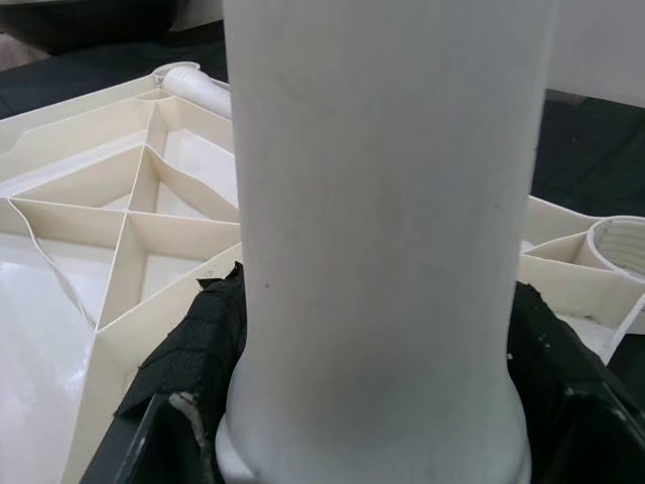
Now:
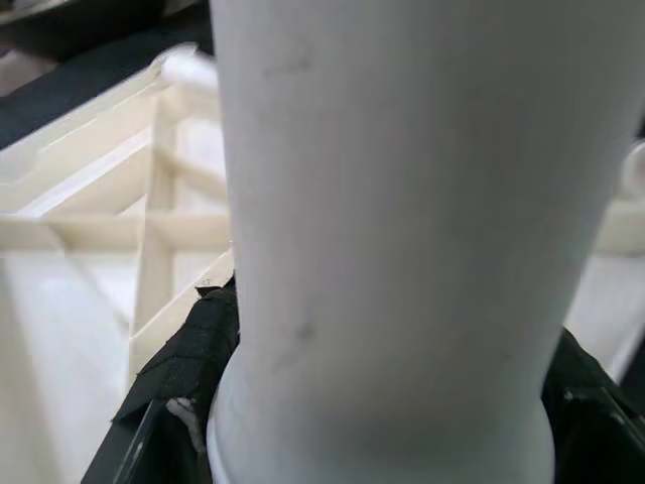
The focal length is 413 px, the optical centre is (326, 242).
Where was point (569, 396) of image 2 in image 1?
on the gripper
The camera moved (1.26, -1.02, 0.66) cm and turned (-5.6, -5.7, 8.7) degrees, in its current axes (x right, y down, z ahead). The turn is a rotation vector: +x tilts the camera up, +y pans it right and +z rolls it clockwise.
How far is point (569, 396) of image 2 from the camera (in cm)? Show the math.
Same point in image 1: it moves with the camera, so can't triangulate
Estimated depth ≈ 6.5 cm
